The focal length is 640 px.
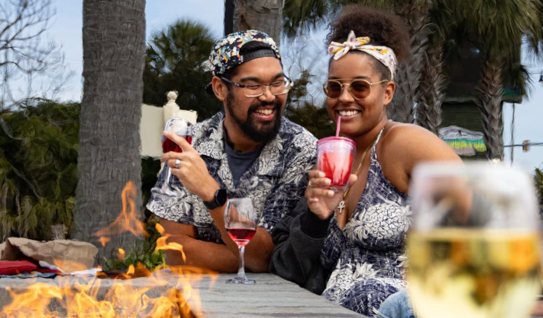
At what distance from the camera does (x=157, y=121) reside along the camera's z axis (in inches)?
439

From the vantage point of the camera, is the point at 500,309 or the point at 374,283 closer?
the point at 500,309

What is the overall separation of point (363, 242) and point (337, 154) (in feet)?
1.70

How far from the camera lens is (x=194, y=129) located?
3.88m

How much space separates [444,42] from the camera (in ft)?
66.6

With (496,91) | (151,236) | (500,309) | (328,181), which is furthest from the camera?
(496,91)

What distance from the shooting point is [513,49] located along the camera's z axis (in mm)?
18953

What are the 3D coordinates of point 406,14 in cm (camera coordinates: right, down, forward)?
(336, -359, 1585)

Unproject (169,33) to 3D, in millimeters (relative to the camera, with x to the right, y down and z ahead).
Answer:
(-3880, -4759, 24250)

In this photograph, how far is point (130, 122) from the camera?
22.9 ft

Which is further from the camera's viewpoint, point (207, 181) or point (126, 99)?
point (126, 99)

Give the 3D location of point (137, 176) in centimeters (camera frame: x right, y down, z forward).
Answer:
(-148, 20, 702)

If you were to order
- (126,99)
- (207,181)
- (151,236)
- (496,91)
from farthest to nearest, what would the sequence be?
(496,91) → (151,236) → (126,99) → (207,181)

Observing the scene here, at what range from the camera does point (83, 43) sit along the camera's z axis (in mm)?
7055

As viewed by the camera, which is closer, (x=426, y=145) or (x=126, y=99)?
(x=426, y=145)

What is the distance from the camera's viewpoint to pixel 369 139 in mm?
3090

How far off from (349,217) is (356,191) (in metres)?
0.14

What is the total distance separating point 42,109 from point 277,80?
13805 mm

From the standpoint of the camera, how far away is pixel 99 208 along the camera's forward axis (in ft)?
22.5

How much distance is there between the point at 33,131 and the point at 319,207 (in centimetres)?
1398

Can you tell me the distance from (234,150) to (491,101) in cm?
1785

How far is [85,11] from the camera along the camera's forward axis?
22.9ft

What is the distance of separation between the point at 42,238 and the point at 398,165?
39.6ft
